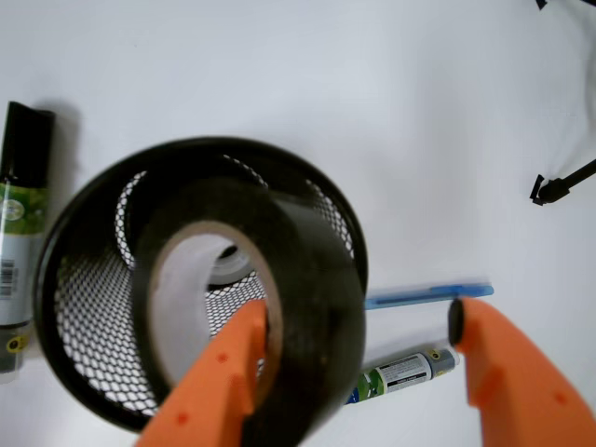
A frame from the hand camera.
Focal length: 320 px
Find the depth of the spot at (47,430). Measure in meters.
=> about 0.179 meters
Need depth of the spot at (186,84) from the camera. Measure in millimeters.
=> about 164 millimeters
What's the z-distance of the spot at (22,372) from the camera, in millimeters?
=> about 167 millimeters
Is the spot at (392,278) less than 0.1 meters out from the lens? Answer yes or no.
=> no
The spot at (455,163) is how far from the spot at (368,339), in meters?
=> about 0.153 meters
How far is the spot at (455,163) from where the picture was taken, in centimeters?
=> about 24.4 centimeters
